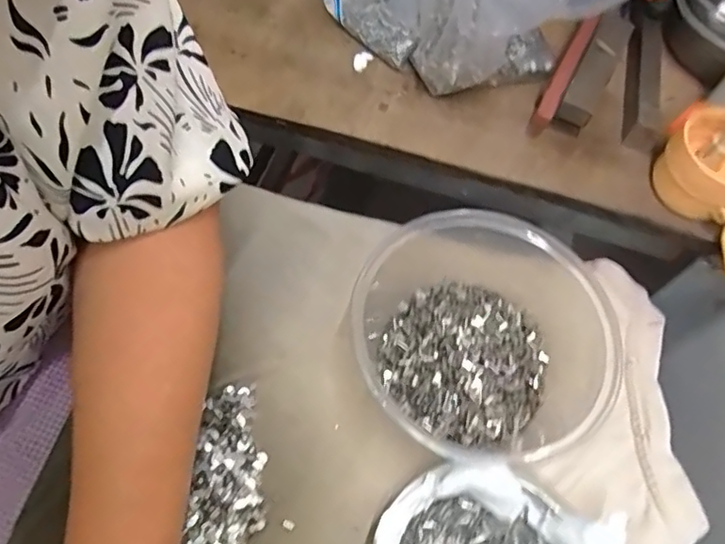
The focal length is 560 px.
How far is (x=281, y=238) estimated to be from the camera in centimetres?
39.4

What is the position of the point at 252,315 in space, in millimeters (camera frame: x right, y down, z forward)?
(-71, 28, 363)

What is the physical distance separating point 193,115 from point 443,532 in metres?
0.254

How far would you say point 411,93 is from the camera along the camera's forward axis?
1.418ft

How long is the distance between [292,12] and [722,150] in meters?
0.336

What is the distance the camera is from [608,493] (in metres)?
0.331

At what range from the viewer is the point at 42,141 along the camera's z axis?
0.679 ft

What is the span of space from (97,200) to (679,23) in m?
0.446

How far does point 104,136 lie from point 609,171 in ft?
1.126

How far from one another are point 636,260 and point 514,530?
0.807ft

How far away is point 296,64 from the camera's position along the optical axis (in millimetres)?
434

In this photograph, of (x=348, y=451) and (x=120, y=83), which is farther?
(x=348, y=451)

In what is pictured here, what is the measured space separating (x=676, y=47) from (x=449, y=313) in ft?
1.022

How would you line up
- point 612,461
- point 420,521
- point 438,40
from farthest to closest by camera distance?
1. point 438,40
2. point 612,461
3. point 420,521

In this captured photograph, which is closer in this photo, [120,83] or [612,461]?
[120,83]

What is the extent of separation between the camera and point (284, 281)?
0.377m

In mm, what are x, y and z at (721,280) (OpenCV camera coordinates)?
(272, 6, 427)

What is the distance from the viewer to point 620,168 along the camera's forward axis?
0.416m

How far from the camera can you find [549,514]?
0.308 metres

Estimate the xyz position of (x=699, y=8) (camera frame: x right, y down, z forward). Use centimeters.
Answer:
(25.1, -19.7, 42.0)

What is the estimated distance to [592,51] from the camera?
0.430 metres

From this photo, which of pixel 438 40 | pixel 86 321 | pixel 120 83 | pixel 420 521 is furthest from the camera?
pixel 438 40

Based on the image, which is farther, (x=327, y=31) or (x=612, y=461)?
(x=327, y=31)
